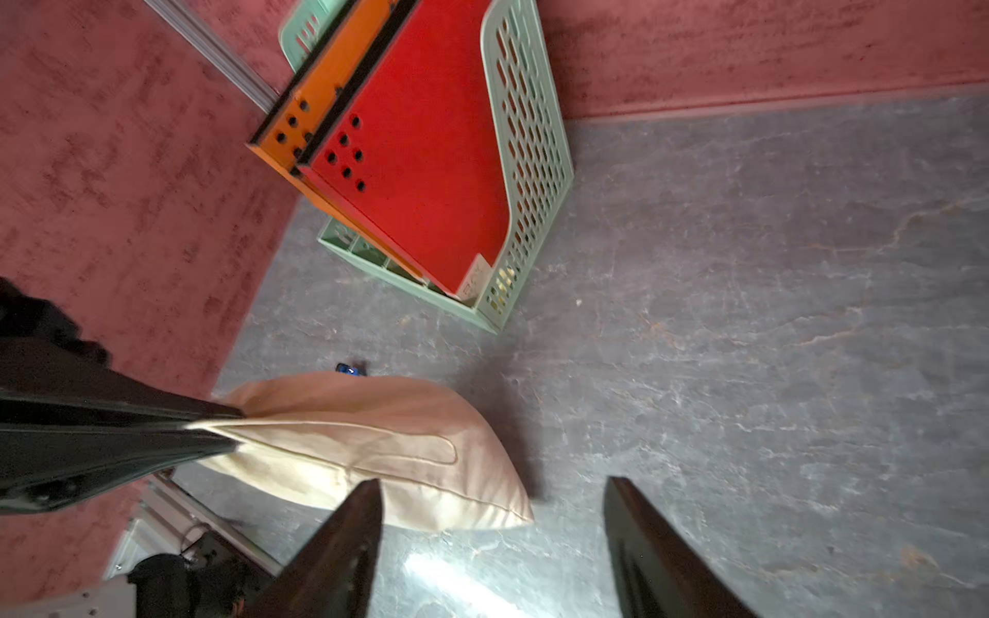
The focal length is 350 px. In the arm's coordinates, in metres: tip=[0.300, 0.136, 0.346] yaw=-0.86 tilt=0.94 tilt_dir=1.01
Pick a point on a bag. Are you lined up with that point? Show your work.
Bag: pixel (369, 443)
Spot straight below the gripper: (604, 475)
Gap right in the picture ≈ -0.104 m
Gap up in the picture ≈ 0.018 m
Picture right, in the arm's axes = (cos(yaw), sin(yaw)) = (cos(-0.86), sin(-0.86)) = (0.652, -0.758)
Picture up, in the arm's axes = (-sin(yaw), cos(yaw)) = (0.758, 0.652)
Move = gap right × picture right + gap up × picture up = -0.104 × (0.652, -0.758) + 0.018 × (0.758, 0.652) = (-0.054, 0.091) m
Goal = tip + move = (0.300, 0.136) + (-0.054, 0.091) = (0.246, 0.227) m
Length of the move = √((-0.054)² + 0.091²) = 0.106 m
Lined up (within 0.02 m)? 0.106 ≥ 0.02, so no
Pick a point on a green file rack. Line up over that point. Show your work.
Green file rack: pixel (529, 160)
Spot straight below the gripper: (604, 475)
Gap right in the picture ≈ -0.033 m
Gap up in the picture ≈ 0.313 m
Picture right, in the arm's axes = (cos(yaw), sin(yaw)) = (cos(-0.86), sin(-0.86)) = (0.652, -0.758)
Picture up, in the arm's axes = (-sin(yaw), cos(yaw)) = (0.758, 0.652)
Move = gap right × picture right + gap up × picture up = -0.033 × (0.652, -0.758) + 0.313 × (0.758, 0.652) = (0.216, 0.229) m
Goal = tip + move = (0.300, 0.136) + (0.216, 0.229) = (0.516, 0.365) m
Length of the move = √(0.216² + 0.229²) = 0.315 m
Lined up before moving (within 0.02 m)? 0.315 ≥ 0.02, so no
